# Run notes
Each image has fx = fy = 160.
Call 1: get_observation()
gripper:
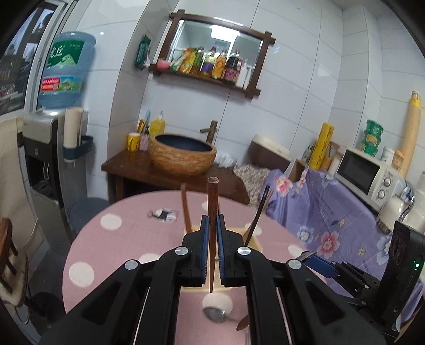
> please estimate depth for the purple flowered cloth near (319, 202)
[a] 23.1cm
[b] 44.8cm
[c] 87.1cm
c
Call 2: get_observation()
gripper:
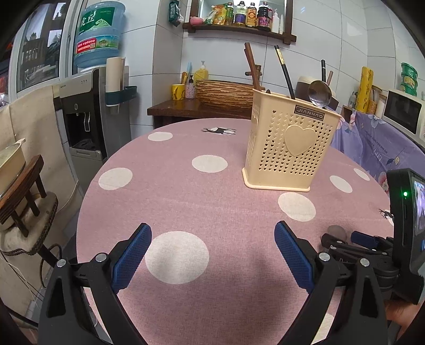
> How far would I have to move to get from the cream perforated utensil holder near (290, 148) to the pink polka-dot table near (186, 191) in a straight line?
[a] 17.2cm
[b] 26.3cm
a
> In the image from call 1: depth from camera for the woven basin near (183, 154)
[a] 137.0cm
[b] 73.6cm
b
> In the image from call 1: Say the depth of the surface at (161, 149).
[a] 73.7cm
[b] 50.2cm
a
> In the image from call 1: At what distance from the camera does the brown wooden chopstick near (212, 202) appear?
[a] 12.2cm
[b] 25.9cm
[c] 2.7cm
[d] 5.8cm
a
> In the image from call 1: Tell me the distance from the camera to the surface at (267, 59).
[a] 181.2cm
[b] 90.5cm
b
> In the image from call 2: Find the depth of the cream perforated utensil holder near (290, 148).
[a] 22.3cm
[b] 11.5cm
a
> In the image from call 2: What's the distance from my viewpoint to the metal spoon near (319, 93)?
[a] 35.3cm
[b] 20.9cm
b
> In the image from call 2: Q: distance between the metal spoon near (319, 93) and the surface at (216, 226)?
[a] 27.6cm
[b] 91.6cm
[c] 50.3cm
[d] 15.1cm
a
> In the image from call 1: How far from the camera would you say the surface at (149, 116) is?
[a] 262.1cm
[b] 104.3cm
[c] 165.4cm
b
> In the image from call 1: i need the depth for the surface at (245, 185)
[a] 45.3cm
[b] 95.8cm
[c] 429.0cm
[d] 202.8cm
b
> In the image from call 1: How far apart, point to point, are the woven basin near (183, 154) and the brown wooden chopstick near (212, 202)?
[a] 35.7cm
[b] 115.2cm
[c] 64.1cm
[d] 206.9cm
c
